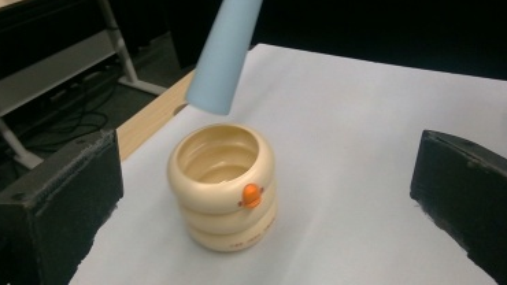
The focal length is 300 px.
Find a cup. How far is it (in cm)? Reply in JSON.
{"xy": [224, 189], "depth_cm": 24.8}
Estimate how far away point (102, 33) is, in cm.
174.9
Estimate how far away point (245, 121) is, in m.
0.471
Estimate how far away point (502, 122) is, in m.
0.409
